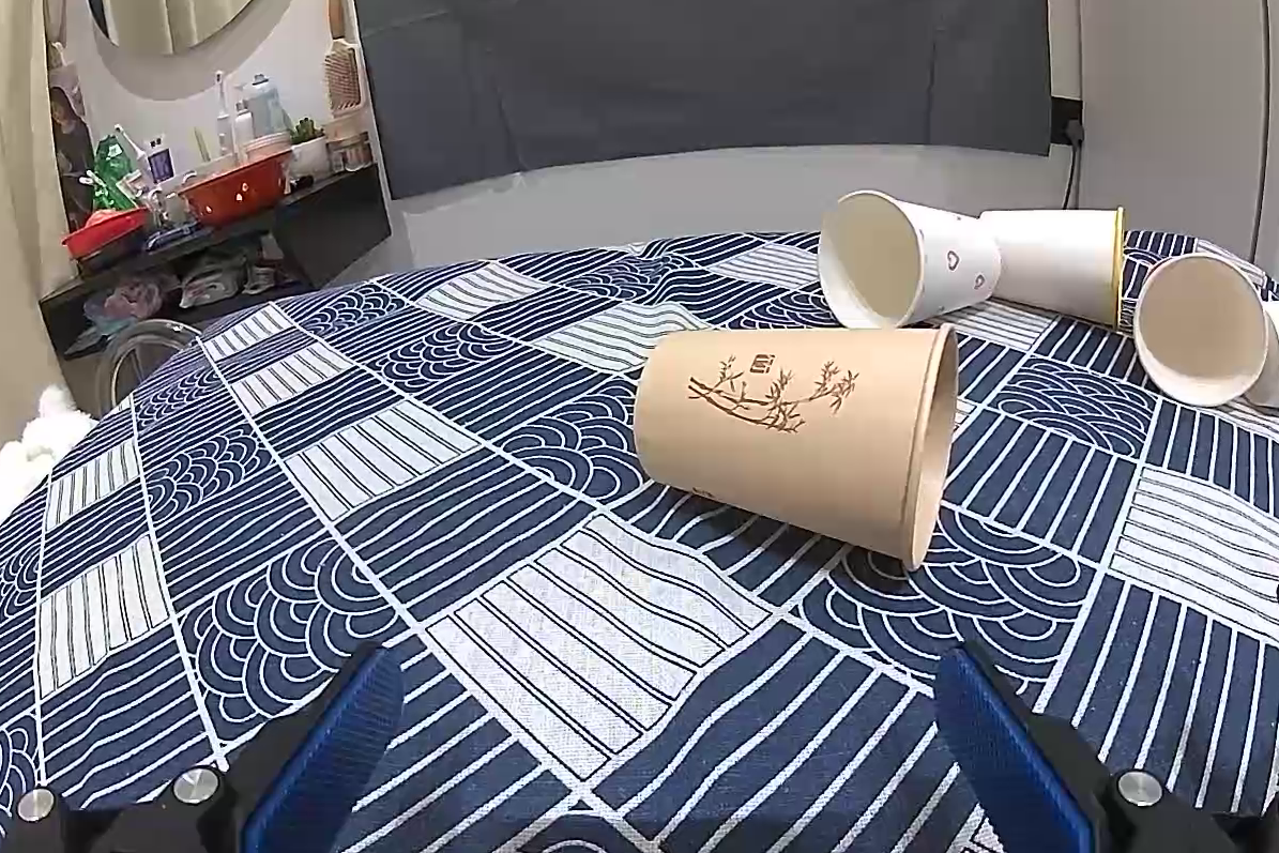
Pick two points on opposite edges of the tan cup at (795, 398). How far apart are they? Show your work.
True size ≈ 5.3 cm
Endpoints: (795, 330), (795, 523)
Size in the image = 523 − 330 = 193 px
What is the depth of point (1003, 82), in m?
0.86
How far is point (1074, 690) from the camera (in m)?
0.14
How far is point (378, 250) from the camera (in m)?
1.02
